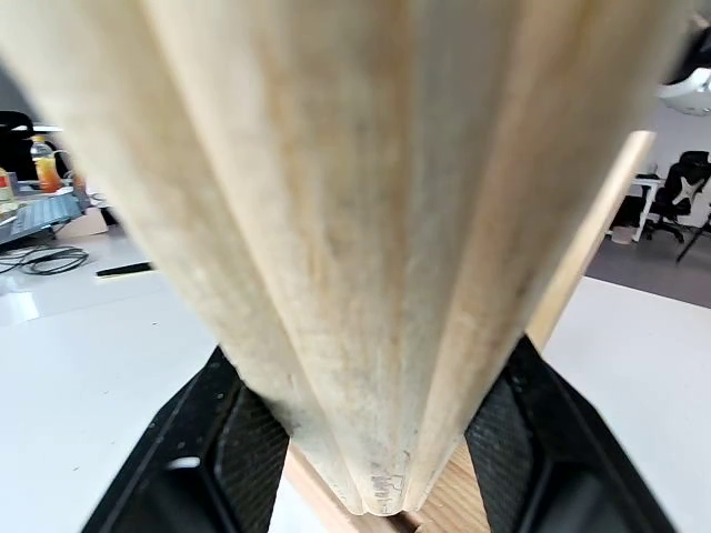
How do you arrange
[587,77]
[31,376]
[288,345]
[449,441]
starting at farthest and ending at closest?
[31,376], [449,441], [288,345], [587,77]

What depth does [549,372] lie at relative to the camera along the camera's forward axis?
0.06 metres

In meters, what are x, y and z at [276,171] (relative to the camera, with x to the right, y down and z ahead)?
(-0.009, -0.012, 0.035)

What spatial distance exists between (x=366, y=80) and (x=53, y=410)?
386 mm

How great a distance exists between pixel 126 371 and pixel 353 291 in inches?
15.10

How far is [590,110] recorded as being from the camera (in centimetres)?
3.3

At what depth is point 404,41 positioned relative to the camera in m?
0.03

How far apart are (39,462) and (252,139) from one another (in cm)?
33.1

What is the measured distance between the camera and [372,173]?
0.114ft

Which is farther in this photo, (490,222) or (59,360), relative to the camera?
(59,360)

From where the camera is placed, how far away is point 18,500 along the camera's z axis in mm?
210

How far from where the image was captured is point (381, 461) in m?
0.08

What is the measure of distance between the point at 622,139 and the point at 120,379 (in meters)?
0.40

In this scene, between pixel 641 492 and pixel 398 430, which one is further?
pixel 398 430

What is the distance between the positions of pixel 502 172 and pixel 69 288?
2.176 feet

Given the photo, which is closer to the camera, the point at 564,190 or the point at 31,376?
the point at 564,190

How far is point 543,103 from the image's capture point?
1.27 inches

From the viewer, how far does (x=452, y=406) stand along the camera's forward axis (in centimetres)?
6.4

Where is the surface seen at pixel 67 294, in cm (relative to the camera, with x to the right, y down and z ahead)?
(-43.5, 0.9, 48.9)

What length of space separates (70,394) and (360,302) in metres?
0.38

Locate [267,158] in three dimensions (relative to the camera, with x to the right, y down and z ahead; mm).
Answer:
(-10, -13, 34)

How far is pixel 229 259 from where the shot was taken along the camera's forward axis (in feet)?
0.14

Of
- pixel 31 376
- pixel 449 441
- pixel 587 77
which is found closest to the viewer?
pixel 587 77
